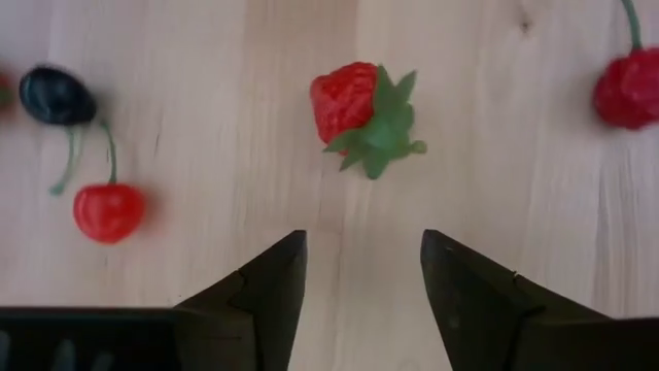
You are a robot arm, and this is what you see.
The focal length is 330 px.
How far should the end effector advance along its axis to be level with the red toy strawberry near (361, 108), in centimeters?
0.9
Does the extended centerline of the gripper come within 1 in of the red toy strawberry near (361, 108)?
no
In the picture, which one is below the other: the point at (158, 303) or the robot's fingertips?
the point at (158, 303)
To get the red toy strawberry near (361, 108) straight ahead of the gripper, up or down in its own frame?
up
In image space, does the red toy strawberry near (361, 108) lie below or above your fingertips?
above
